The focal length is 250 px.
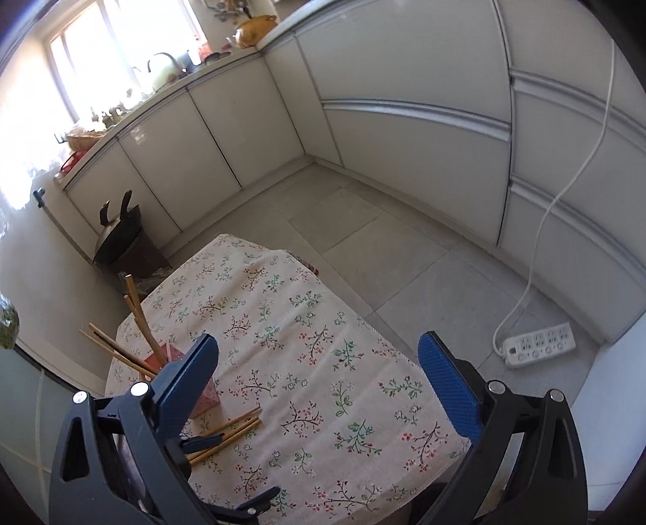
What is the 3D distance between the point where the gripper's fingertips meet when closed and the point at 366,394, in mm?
191

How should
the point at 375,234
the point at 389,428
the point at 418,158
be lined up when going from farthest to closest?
the point at 375,234, the point at 418,158, the point at 389,428

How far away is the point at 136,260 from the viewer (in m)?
0.898

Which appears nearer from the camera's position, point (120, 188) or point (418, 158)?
point (418, 158)

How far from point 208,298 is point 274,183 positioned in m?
1.028

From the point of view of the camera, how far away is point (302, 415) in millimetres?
276

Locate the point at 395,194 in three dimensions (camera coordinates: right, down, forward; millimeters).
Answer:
(289, -276, 880)

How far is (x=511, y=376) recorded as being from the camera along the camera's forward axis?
0.393 m

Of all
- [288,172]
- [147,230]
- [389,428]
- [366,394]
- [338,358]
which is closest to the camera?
[389,428]

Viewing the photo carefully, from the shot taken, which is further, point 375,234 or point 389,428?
point 375,234

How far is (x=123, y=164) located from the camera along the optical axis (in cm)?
84.5

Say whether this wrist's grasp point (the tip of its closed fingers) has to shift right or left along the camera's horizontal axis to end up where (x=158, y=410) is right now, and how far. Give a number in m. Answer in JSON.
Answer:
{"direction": "left", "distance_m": 0.052}

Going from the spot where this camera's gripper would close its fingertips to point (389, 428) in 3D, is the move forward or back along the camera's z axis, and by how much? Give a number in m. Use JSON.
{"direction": "forward", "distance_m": 0.102}

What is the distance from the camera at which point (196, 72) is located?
0.783m

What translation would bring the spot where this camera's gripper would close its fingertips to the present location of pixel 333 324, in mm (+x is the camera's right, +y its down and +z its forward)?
(20, 46, 221)

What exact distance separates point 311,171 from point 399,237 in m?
0.768

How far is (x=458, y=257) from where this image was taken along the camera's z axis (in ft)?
2.151

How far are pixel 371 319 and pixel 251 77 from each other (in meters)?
1.203

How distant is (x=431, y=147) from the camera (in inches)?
21.06

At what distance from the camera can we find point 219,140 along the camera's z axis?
1.051 metres

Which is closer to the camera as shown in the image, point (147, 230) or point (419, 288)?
point (419, 288)

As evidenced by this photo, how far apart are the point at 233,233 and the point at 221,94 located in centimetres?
70.8

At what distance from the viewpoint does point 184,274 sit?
1.839 feet

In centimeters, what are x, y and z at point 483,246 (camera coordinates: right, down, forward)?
(47.8, -6.0, 60.6)

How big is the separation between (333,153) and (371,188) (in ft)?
0.781

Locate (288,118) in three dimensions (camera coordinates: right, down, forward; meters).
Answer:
(-0.161, -0.792, 1.151)

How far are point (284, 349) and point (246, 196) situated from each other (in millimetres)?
1137
